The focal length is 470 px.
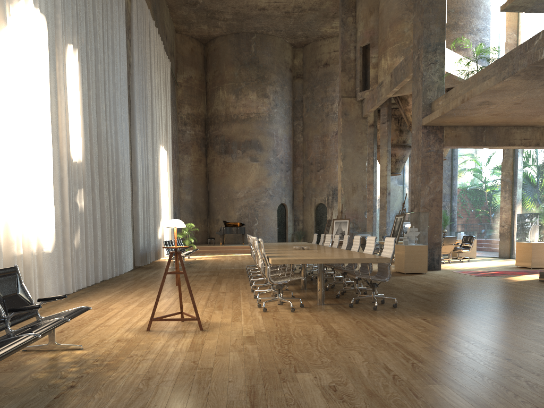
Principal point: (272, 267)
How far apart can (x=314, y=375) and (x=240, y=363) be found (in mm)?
704

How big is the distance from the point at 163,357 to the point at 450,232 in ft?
172

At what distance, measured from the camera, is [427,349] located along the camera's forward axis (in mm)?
4459

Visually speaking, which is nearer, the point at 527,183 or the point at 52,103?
the point at 52,103

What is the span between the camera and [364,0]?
60.1 ft

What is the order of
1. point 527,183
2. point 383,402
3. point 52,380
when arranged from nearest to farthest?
point 383,402, point 52,380, point 527,183

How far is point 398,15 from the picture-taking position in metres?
15.8

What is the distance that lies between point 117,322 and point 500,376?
171 inches

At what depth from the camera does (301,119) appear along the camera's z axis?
2727cm

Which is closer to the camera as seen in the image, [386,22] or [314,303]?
[314,303]

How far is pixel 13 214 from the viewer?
5935 mm

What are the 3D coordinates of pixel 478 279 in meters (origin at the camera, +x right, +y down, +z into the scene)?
(4.59, 0.28, 10.37)

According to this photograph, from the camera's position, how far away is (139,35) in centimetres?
1421

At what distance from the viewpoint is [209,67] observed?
1022 inches

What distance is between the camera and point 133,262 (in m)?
13.8

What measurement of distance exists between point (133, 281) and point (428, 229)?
7.76 meters

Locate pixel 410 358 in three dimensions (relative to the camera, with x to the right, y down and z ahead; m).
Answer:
(1.24, 0.81, 4.15)

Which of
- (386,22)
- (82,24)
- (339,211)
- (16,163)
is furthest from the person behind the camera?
(339,211)

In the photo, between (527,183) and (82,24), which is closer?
(82,24)

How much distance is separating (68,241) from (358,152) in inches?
551

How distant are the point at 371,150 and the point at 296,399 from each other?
18.6 m

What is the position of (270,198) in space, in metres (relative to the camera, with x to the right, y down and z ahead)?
(-0.10, -3.79, 25.74)

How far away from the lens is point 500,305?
6902 millimetres
